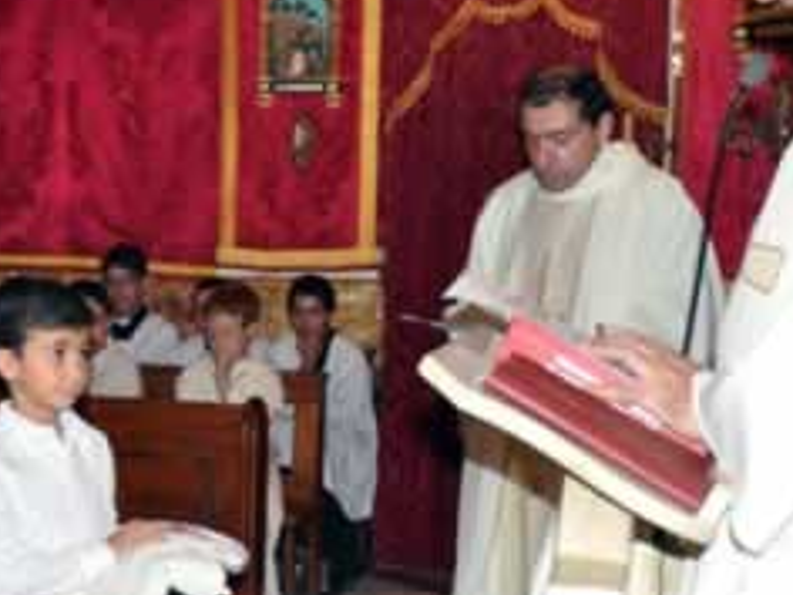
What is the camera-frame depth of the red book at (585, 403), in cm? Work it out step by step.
Opposite edges: (496, 344), (716, 482)
True size across the view ≈ 25.2 cm
Apparent size = sqrt((716 - 496)^2 + (482 - 344)^2) = 260 px
Focal length ≈ 1490 px
Depth = focal length * true size / apparent size = 1490 * 25.2 / 260 = 144.4 cm
